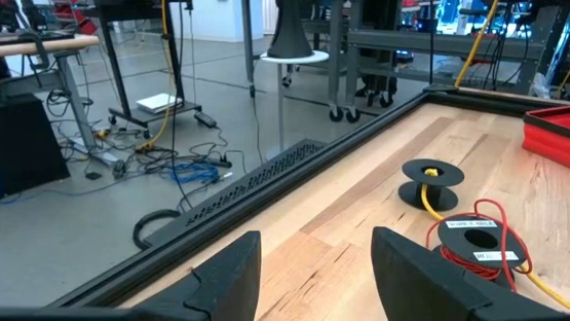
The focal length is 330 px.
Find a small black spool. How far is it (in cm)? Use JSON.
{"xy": [442, 197], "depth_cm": 39.2}
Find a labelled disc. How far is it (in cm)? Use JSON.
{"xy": [451, 175], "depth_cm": 36.8}
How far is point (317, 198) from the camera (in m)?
0.406
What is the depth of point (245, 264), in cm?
8.2
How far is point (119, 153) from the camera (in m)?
2.345
